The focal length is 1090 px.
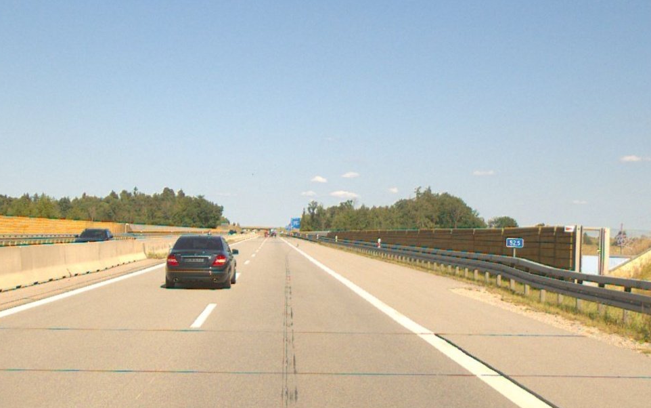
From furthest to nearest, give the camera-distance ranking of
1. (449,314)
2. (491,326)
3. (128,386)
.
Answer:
(449,314), (491,326), (128,386)

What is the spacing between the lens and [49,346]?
1399 centimetres

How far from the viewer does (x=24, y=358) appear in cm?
1286

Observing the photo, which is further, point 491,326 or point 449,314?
point 449,314

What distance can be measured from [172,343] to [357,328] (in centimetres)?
381

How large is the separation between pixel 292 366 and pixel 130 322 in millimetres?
6504

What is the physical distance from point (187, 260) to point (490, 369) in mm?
15652

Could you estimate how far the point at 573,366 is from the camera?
12.7 meters

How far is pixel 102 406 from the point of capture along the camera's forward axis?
369 inches

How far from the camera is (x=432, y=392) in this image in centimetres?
1048

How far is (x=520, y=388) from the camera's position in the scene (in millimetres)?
10807

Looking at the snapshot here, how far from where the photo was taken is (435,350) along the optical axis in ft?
46.5

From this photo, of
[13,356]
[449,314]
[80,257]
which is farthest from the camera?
[80,257]

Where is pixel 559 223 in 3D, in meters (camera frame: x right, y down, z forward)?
(7.18, 0.58, 33.61)

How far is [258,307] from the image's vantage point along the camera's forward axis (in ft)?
72.1

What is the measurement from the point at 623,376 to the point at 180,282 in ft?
55.6

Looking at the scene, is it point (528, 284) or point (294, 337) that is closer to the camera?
point (294, 337)

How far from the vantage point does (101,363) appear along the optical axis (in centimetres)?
1231

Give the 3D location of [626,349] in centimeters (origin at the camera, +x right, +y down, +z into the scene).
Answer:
(405, 187, 1474)

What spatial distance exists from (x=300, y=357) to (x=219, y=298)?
11.4m

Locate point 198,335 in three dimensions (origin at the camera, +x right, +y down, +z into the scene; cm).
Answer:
(-185, 182, 1585)

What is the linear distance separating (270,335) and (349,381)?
497cm
